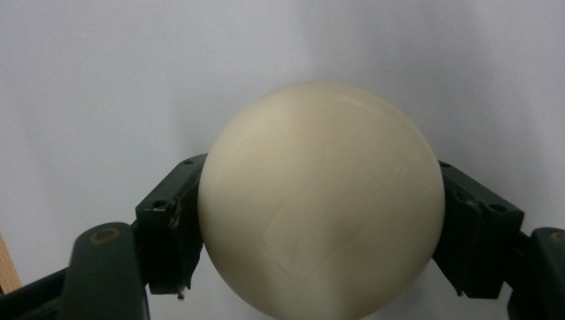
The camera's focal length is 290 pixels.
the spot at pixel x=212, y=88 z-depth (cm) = 10.7
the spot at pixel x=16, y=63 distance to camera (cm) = 10.8
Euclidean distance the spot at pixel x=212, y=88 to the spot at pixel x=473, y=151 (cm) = 9.9
